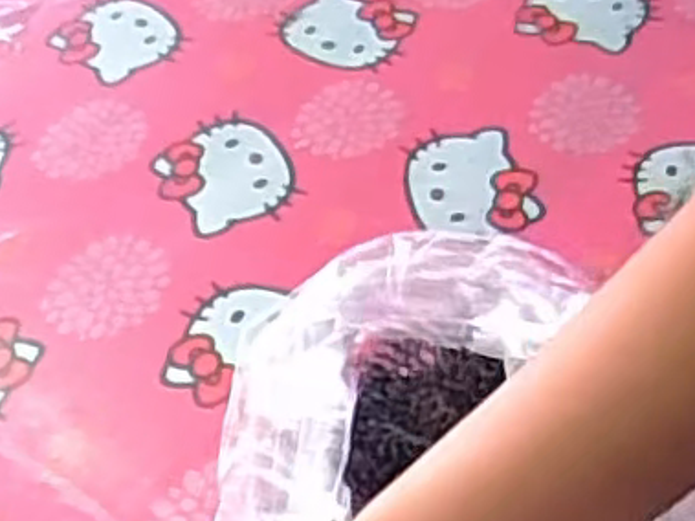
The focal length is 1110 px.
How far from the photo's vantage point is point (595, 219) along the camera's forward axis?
59.5cm

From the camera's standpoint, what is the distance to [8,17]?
2.488 ft

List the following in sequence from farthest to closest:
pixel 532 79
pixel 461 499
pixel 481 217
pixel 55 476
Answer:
pixel 532 79
pixel 481 217
pixel 55 476
pixel 461 499

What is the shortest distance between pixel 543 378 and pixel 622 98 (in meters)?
0.346

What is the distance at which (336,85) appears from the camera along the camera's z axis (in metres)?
0.683

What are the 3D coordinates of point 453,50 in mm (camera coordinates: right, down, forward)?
(68, -134, 697)

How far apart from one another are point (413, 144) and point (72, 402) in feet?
0.774

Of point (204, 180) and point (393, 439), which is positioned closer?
point (393, 439)

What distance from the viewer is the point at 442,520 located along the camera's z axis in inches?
13.51

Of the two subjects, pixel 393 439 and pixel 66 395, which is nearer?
pixel 393 439

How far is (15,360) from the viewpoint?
1.879ft

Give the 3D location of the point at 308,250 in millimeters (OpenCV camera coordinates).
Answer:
(-20, -6, 604)

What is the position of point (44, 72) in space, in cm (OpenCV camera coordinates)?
(-19.2, -12.0, 71.0)

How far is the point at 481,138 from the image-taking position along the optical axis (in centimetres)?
64.3

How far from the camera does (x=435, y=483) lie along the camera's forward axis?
34.6 centimetres

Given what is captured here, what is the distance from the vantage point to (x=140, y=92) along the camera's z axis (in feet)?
2.262

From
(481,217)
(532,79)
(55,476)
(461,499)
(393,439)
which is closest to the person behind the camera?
(461,499)

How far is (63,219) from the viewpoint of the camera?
0.628 m

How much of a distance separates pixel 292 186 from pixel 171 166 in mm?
75

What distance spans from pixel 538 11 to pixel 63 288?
0.346 meters

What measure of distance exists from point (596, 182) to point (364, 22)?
0.647 ft

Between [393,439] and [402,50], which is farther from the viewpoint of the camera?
[402,50]

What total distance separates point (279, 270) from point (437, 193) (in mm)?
100
